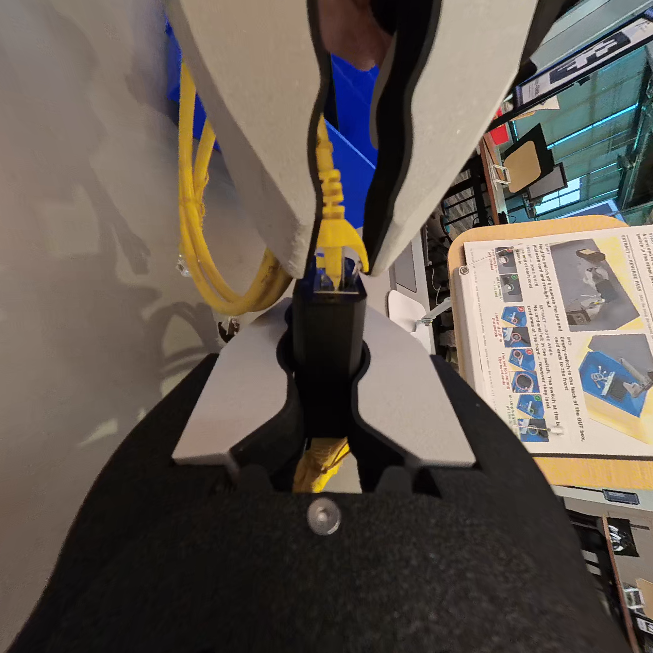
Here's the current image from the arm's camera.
For the spot at (86, 430) and the spot at (109, 518), whose distance to the camera is larger?
Answer: The spot at (86, 430).
what depth is the spot at (271, 69) at
No need to be exact.
Answer: ~2 inches.
In this picture, how far from the camera is the spot at (139, 192)? No need to be exact.
Answer: ~8 inches.
i need the depth for the spot at (68, 466)
No need to be exact.
Answer: ~6 inches.
Taking depth into account, what's the distance between the spot at (68, 466) and the spot at (109, 518)? No need to be exact.
Answer: ~6 inches.
What's the camera's distance to the spot at (602, 53)? No need to be exact.
Answer: ~28 inches.
How far is the spot at (139, 192) from the spot at (222, 137)? No need to be exact.
Answer: ~8 inches.
So how far away from us is the spot at (222, 137) in this picture? No need to be exact.
Answer: ~2 inches.
